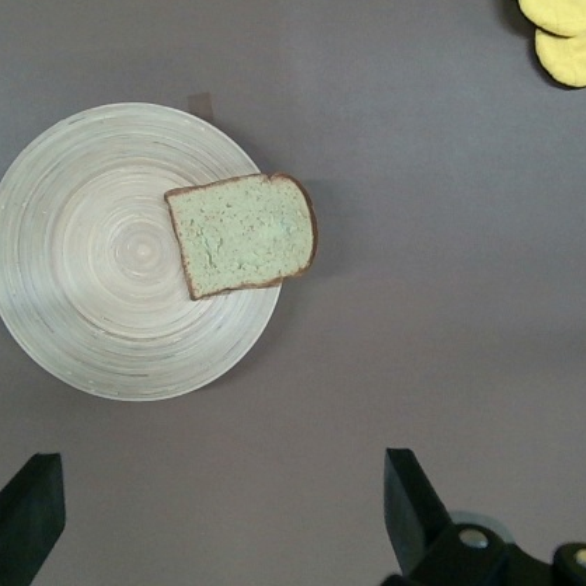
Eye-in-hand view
The approach-axis offset between the TCP and the bread @ 246,229 is 37.1 cm.
The distance from the fingertips to the plate @ 83,262 is 44.8 cm.
In the end effector frame, the vertical misalignment between the approach axis and the bread @ 246,229 is 5.6 cm up.
